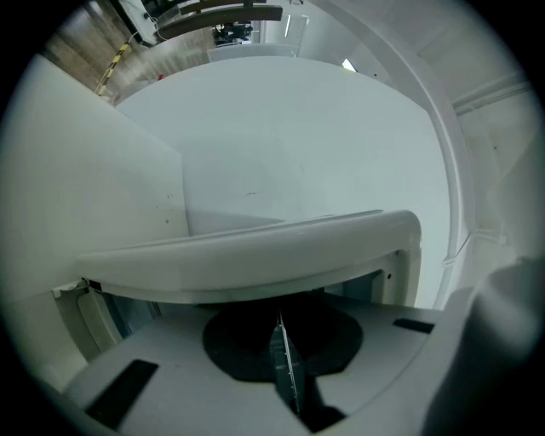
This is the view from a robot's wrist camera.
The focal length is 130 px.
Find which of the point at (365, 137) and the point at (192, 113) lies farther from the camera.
The point at (365, 137).

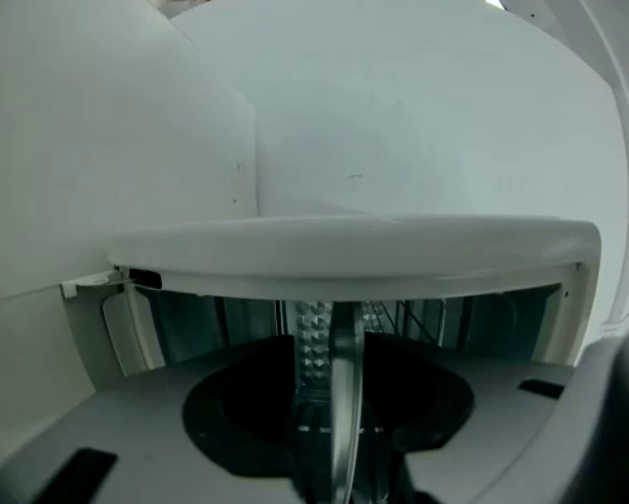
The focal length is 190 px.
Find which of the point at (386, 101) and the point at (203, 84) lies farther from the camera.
The point at (386, 101).

